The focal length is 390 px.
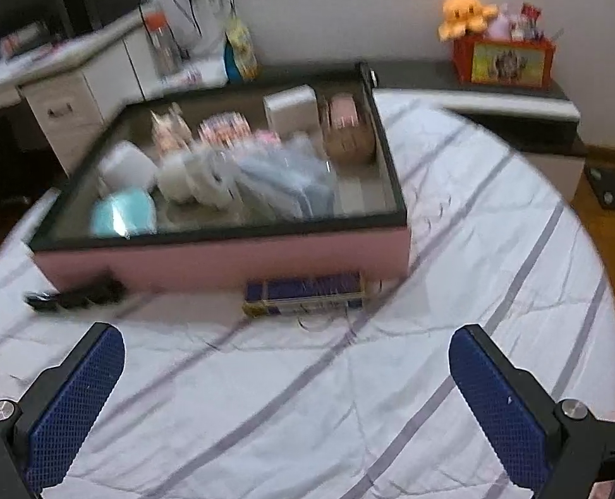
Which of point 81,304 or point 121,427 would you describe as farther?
point 81,304

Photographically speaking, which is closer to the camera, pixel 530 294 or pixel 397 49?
pixel 530 294

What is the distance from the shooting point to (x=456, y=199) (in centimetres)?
29.9

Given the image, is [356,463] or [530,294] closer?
[356,463]

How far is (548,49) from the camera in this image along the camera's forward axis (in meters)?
0.933

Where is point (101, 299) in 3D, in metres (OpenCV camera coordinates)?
(-0.155, 0.040, 0.266)

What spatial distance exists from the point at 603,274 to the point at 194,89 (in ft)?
1.422

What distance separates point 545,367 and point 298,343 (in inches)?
6.02

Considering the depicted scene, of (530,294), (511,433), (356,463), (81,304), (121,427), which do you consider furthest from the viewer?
(81,304)

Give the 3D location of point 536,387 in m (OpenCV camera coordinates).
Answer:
(0.054, 0.033, 0.077)

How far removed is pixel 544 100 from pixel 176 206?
1165mm

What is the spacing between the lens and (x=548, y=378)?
0.616 ft

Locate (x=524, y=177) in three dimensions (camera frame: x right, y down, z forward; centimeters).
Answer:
(19.6, -6.1, 30.9)

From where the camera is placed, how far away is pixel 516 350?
205 mm

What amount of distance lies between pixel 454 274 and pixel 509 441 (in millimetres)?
187

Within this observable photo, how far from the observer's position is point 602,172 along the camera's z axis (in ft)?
4.243

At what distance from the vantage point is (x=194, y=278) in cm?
25.9

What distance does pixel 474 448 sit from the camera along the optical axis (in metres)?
0.172

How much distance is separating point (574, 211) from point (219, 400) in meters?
1.446

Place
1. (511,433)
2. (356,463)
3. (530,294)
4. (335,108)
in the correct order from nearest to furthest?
(511,433) < (356,463) < (530,294) < (335,108)

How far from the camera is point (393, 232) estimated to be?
227 millimetres

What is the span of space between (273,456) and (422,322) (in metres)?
0.118

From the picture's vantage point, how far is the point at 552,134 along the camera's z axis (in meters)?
1.016
